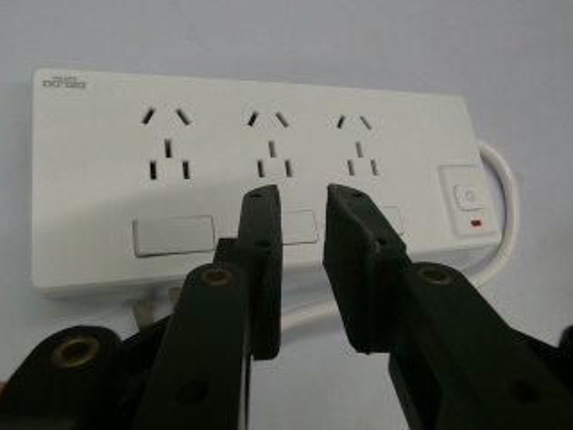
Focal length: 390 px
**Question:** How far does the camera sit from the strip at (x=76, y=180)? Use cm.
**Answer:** about 13.7 centimeters

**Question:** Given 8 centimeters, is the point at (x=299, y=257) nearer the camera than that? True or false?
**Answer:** false

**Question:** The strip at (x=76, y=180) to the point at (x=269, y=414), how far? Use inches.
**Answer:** about 4.8 inches

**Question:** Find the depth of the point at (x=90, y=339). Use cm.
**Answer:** about 6.0 centimeters

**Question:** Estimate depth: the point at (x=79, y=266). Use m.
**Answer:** about 0.130 meters

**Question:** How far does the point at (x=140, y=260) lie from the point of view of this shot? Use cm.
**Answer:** about 13.7 centimeters

